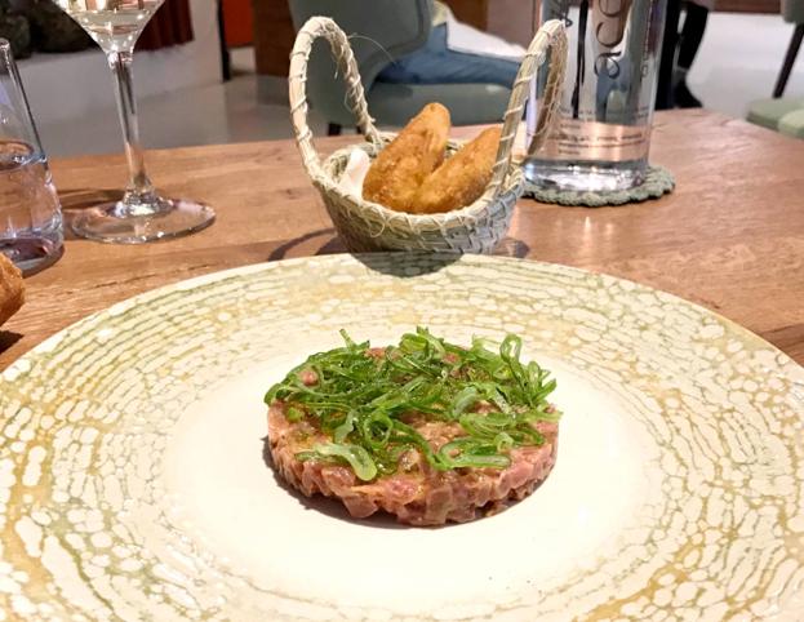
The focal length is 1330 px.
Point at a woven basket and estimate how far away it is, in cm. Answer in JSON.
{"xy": [420, 226], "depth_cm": 59.7}
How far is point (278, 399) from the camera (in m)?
0.524
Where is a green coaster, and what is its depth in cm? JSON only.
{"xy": [608, 196], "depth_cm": 73.6}
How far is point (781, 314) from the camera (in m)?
0.605
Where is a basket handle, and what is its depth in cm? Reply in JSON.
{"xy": [522, 93], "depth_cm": 59.3}
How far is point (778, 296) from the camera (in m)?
0.622
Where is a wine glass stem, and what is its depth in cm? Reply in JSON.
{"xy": [130, 136], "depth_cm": 69.6}
